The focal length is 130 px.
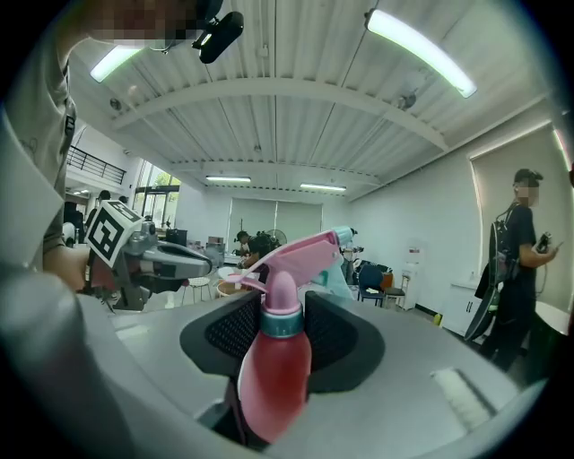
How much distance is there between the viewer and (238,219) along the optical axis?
15.456 ft

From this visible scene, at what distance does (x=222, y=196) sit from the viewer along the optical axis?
4.696 m

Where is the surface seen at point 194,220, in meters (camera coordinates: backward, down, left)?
(-4.607, -0.205, 3.461)

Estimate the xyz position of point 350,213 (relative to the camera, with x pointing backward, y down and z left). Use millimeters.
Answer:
(-4758, -469, -2430)

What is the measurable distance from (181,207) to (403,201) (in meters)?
7.074

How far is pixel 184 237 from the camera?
4.186 meters

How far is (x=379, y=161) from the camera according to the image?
2.305 metres

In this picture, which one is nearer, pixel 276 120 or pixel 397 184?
pixel 276 120

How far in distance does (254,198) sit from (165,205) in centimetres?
417.6

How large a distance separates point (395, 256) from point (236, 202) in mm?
5044

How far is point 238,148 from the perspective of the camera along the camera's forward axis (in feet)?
7.753

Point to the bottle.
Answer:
[274, 368]

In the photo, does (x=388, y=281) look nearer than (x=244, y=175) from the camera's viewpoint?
Yes

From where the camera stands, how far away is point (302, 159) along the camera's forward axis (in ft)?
8.731

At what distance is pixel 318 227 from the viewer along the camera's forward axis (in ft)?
15.428

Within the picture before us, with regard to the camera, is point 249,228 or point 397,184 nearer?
point 397,184

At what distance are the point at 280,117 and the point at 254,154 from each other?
1.138 m

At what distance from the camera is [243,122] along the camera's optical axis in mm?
1679
